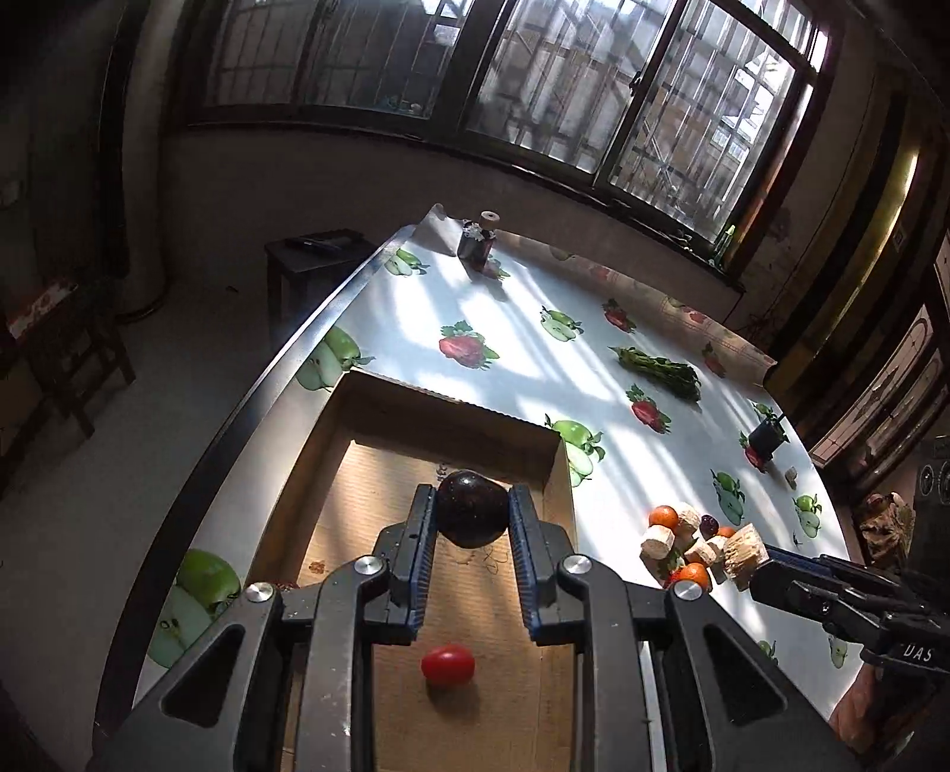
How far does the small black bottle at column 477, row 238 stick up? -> about 0.092 m
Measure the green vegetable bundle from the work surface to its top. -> about 0.036 m
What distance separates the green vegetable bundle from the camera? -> about 0.525 m
